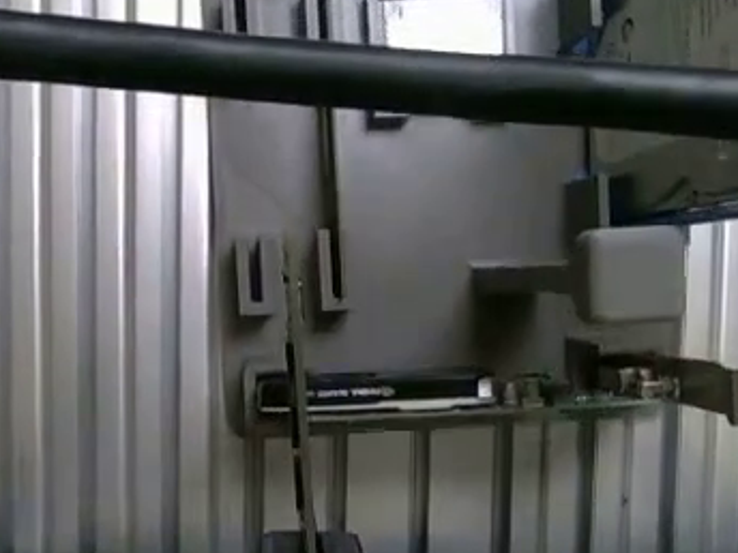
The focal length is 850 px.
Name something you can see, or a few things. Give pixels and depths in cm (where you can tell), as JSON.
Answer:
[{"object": "black cable", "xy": [204, 63]}, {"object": "hard drive", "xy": [721, 26], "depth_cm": 30.1}, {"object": "grey holder", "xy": [419, 202], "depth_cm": 39.8}, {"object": "ram", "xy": [299, 427]}]

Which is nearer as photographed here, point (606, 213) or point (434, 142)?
point (606, 213)

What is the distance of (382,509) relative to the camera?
1.323ft

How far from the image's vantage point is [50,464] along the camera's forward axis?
37.7 centimetres

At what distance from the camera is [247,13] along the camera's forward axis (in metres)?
0.382

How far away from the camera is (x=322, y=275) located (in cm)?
37.2

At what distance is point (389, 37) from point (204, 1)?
87 mm

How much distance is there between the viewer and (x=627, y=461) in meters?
0.421

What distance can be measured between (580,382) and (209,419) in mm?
168

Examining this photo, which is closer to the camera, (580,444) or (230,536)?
(230,536)

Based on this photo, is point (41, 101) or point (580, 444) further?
point (580, 444)

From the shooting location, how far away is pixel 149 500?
385 millimetres

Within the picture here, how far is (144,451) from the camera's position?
1.264 feet

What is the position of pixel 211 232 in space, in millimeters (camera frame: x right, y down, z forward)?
(-74, -21, 391)

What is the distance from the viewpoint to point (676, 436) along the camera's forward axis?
0.425m

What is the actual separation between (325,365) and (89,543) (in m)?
0.141

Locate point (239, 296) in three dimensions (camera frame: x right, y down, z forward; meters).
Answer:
(-0.060, 0.009, 0.385)

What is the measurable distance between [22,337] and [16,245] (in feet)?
0.143
